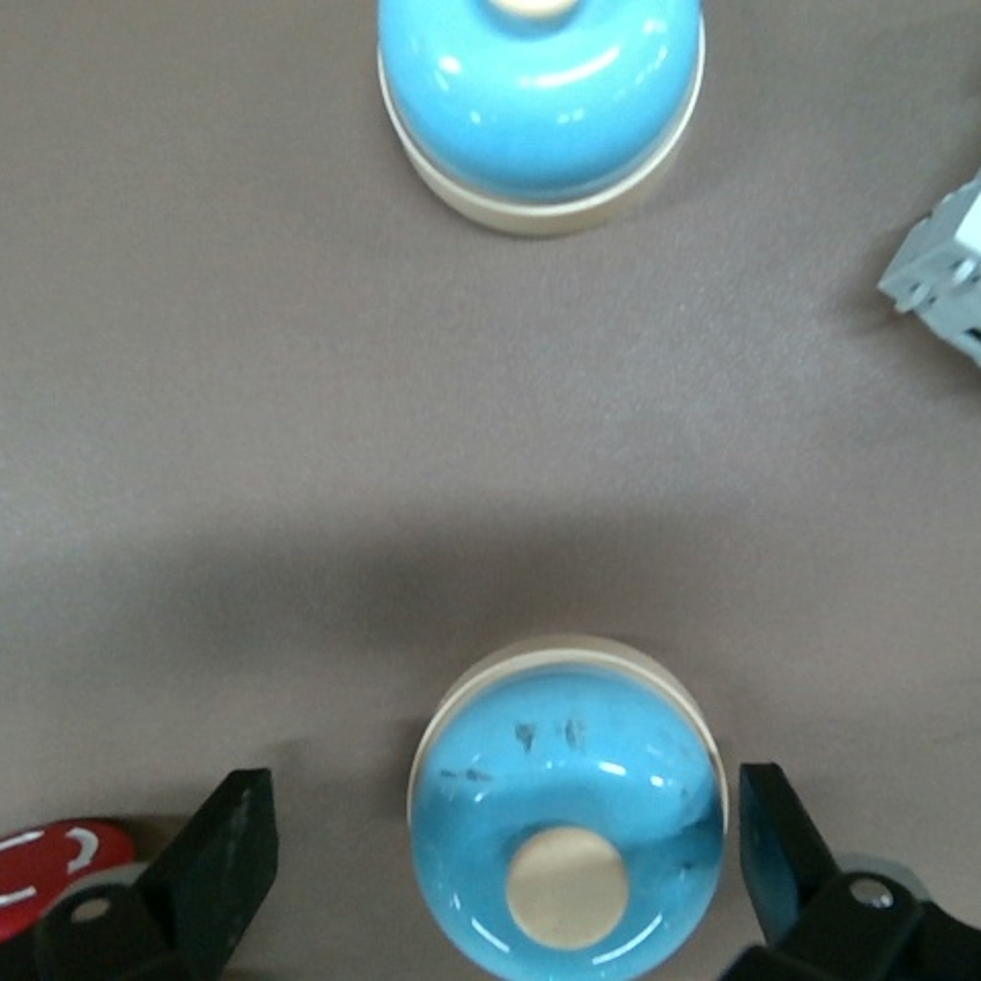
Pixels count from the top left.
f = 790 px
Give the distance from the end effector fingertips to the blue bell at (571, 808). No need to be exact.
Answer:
3 centimeters
